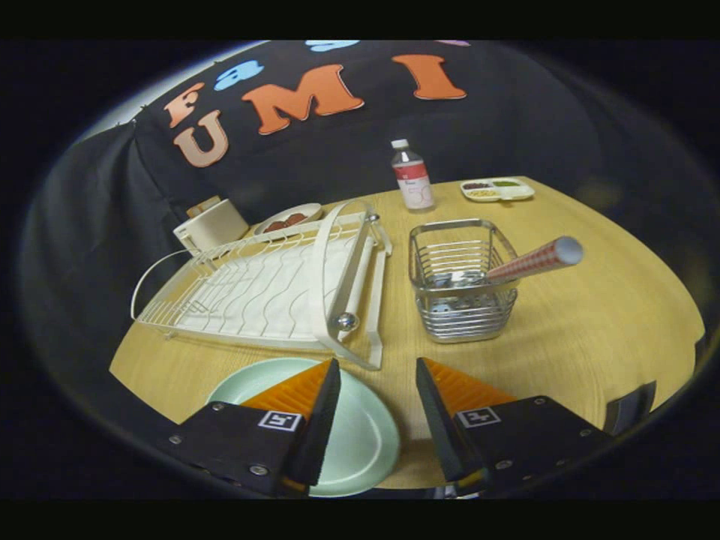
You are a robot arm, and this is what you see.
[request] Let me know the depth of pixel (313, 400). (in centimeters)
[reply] Around 9.6 centimeters.
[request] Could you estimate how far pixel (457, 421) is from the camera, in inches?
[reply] It's about 2.6 inches away.
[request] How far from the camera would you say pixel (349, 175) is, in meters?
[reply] 0.659 meters or so.
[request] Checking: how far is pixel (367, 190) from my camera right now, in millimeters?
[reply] 686 millimeters from the camera.
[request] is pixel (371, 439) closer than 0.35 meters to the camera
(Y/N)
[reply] Y
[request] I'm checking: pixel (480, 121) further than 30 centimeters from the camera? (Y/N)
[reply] Y
